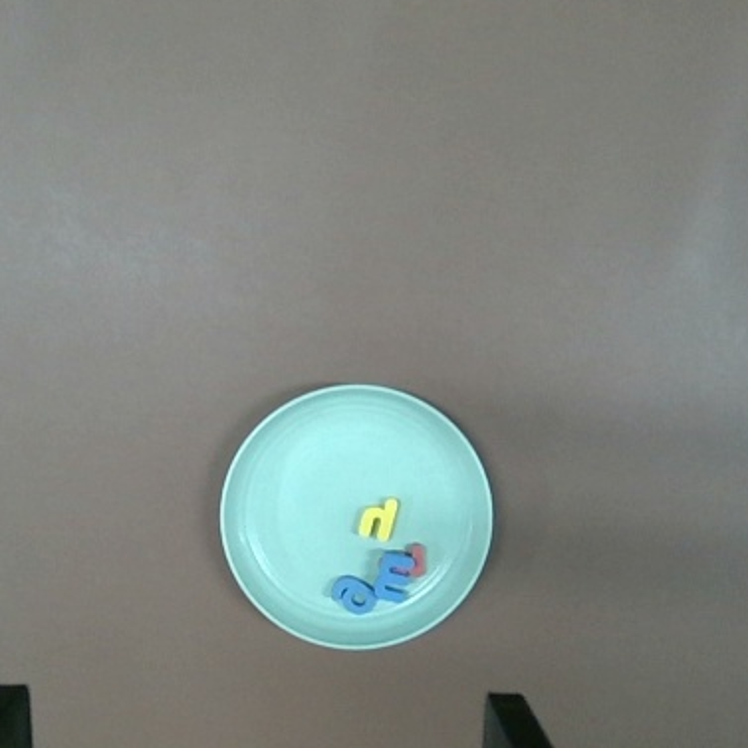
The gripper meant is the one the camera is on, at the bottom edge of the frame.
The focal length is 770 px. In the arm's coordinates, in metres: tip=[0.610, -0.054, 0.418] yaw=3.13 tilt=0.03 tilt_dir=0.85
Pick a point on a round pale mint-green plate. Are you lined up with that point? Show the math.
Round pale mint-green plate: pixel (344, 449)
Going straight down, the gripper lands at: (305, 459)
Error right in the image ≈ 0.029 m
Error up in the image ≈ 0.007 m
Image right, in the arm's axes = (cos(yaw), sin(yaw)) = (cos(3.13), sin(3.13)) = (-1.000, 0.012)
Image up, in the arm's axes = (-sin(yaw), cos(yaw)) = (-0.012, -1.000)
Move = error right × image right + error up × image up = 0.029 × (-1.000, 0.012) + 0.007 × (-0.012, -1.000) = (-0.029, -0.007) m
Target = tip + move = (0.610, -0.054) + (-0.029, -0.007) = (0.581, -0.061) m
Distance to move = √((-0.029)² + (-0.007)²) = 0.030 m
Lined up (within 0.02 m)? 0.030 ≥ 0.02, so no
